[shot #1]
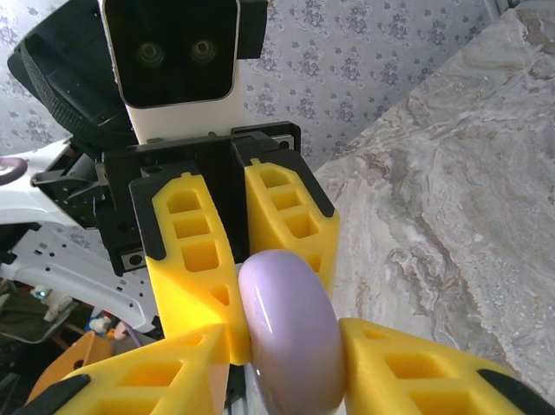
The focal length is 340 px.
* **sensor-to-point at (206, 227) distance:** 0.114 m
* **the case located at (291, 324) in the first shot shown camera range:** 0.077 m
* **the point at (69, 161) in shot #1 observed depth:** 0.260 m
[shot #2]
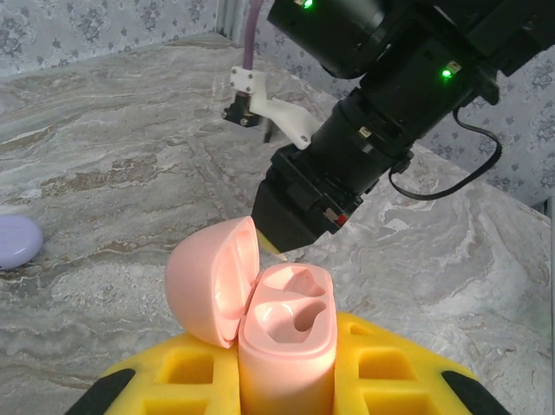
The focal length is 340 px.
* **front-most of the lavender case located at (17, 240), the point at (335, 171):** the point at (335, 171)
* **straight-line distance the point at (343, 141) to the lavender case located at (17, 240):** 0.268 m
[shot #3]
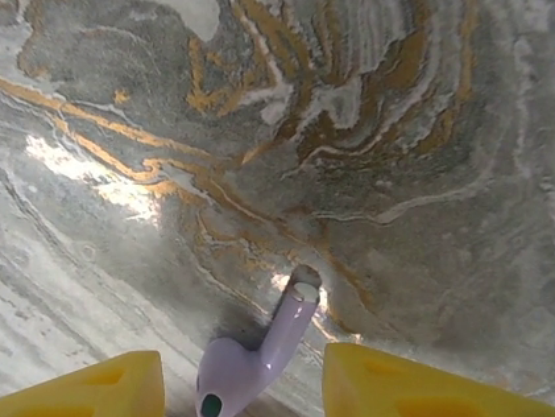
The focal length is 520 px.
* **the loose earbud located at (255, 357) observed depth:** 0.108 m
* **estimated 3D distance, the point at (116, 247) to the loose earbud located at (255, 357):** 0.036 m
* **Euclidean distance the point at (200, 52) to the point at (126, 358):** 0.053 m
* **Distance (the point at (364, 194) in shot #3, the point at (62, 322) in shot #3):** 0.073 m
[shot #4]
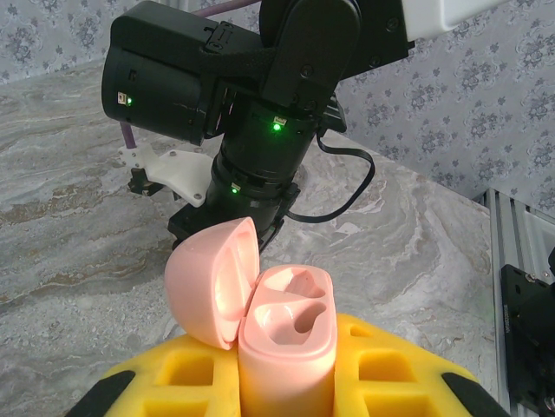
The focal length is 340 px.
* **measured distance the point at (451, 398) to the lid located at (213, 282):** 0.044 m
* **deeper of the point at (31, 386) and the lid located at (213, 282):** the point at (31, 386)
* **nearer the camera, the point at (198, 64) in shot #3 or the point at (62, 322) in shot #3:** the point at (198, 64) in shot #3
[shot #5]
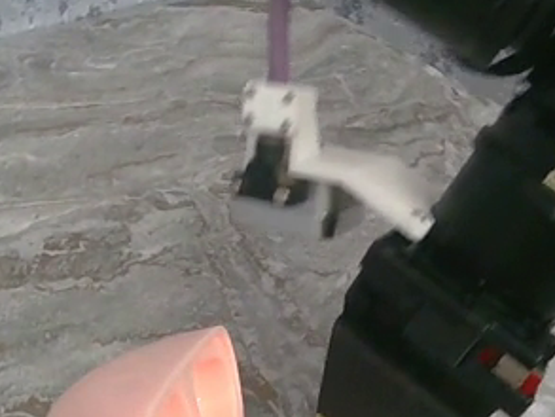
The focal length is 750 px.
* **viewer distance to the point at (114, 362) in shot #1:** 0.069 m
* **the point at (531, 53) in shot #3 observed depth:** 0.081 m
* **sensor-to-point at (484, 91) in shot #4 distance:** 0.564 m
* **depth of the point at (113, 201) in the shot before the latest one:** 0.375 m
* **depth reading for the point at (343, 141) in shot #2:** 0.223 m
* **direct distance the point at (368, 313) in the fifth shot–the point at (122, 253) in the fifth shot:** 0.213 m
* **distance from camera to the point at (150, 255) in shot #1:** 0.101 m
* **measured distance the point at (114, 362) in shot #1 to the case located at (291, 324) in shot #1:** 0.038 m
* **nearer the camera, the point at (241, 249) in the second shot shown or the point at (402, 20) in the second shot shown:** the point at (241, 249) in the second shot shown
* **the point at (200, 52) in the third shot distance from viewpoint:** 0.087 m
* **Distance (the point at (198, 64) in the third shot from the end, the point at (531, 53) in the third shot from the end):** 0.053 m
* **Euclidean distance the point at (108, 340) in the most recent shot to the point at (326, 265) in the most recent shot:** 0.140 m
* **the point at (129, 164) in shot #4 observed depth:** 0.266 m
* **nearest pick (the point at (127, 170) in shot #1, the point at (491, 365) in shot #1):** the point at (491, 365) in shot #1
